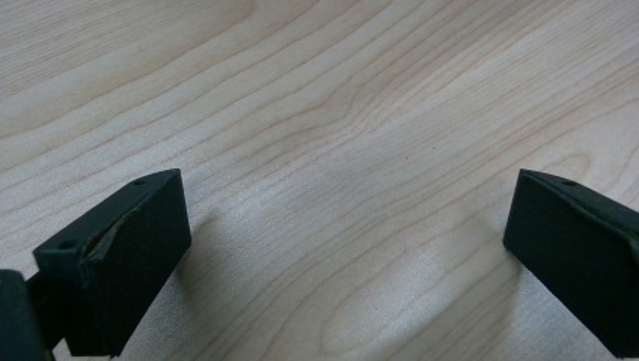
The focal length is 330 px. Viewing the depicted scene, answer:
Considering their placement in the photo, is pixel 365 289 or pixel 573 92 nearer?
pixel 365 289

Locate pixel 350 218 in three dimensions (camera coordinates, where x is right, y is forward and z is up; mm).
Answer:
(13, 135, -16)

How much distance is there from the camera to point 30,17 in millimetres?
173

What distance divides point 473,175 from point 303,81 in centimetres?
9.0

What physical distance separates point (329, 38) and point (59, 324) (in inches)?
6.29

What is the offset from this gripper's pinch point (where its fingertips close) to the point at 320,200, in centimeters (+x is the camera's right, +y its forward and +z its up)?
(-0.9, 2.4, -0.1)

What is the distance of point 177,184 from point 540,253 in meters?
0.102

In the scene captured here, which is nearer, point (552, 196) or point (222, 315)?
point (552, 196)

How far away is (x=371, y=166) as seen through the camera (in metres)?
0.144

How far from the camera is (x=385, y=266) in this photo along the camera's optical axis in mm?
128

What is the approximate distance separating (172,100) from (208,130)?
25mm

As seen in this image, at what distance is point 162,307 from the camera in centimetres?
11.0

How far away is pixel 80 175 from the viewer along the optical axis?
0.455 ft

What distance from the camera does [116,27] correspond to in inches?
6.75

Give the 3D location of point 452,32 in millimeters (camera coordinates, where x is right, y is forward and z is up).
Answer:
(72, 176, 80)

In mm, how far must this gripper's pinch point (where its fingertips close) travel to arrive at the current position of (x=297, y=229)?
30

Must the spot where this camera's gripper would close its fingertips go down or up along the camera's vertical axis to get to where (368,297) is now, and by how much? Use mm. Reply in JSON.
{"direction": "down", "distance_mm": 37}

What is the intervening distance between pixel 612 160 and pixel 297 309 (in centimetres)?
15.6

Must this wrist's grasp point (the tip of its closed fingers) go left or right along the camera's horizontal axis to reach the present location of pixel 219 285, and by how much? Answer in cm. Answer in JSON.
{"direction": "left", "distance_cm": 4.8}

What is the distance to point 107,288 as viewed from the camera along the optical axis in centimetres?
6.3

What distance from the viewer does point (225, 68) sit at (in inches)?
6.40

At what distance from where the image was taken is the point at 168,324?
11.4cm

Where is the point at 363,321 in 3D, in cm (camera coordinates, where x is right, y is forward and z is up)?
(1.6, 12.1, -5.2)

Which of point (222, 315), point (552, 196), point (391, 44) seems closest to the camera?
point (552, 196)

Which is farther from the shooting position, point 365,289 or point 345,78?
point 345,78

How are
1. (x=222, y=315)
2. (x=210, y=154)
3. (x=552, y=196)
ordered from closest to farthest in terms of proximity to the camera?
(x=552, y=196), (x=222, y=315), (x=210, y=154)
